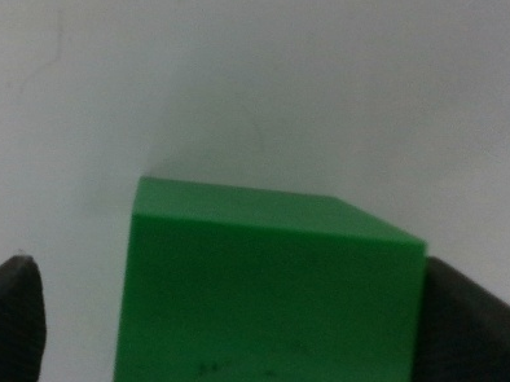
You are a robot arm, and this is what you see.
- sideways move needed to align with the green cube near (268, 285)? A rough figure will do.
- Right 7mm.
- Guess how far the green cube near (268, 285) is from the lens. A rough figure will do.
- Approx. 101mm.
